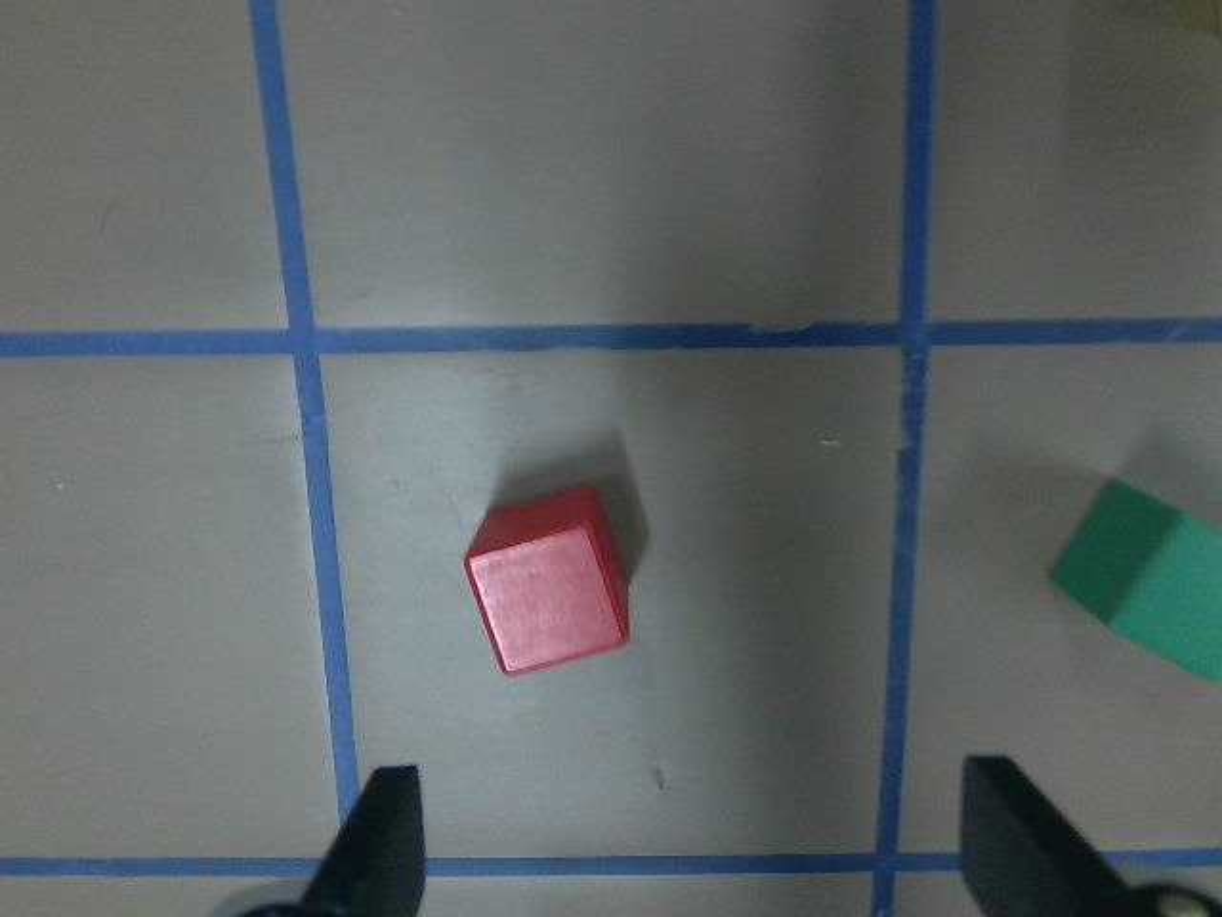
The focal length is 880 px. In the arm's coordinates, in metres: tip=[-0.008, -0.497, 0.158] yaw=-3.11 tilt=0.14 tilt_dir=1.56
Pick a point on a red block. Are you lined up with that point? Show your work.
Red block: pixel (545, 568)
Going straight down, the gripper lands at: (652, 501)
Offset right in the picture ≈ -0.037 m
Offset up in the picture ≈ -0.014 m
Picture right, in the arm's axes = (cos(yaw), sin(yaw)) = (cos(-3.11), sin(-3.11)) = (-1.000, -0.032)
Picture up, in the arm's axes = (-sin(yaw), cos(yaw)) = (0.032, -1.000)
Move = offset right * picture right + offset up * picture up = -0.037 * (-1.000, -0.032) + (-0.014) * (0.032, -1.000) = (0.037, 0.015) m
Goal = tip + move = (-0.008, -0.497) + (0.037, 0.015) = (0.029, -0.482) m
Length of the move = sqrt(0.037^2 + 0.015^2) = 0.040 m
Lined up (within 0.02 m)? 0.040 >= 0.02, so no
